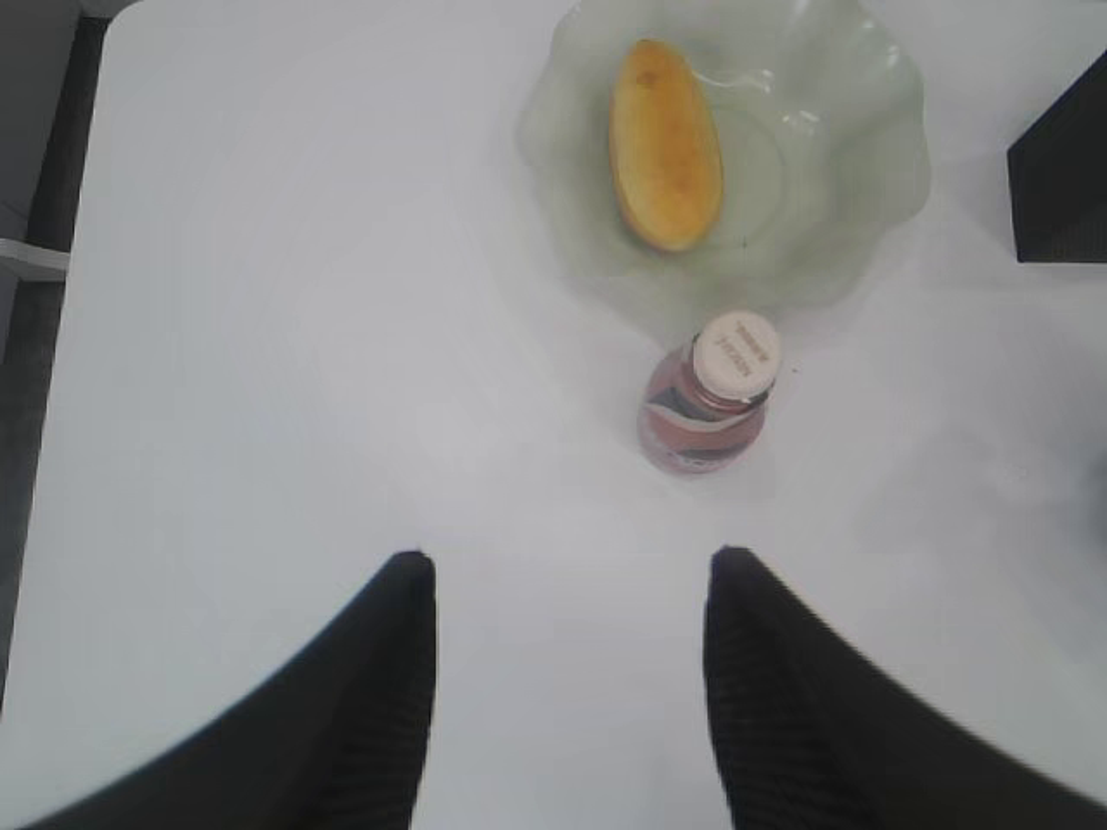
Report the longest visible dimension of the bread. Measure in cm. 11.7 cm
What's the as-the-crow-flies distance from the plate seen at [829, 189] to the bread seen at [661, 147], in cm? 11.5 cm
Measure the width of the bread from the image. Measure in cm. 5.9 cm
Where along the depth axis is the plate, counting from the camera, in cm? 49.5 cm
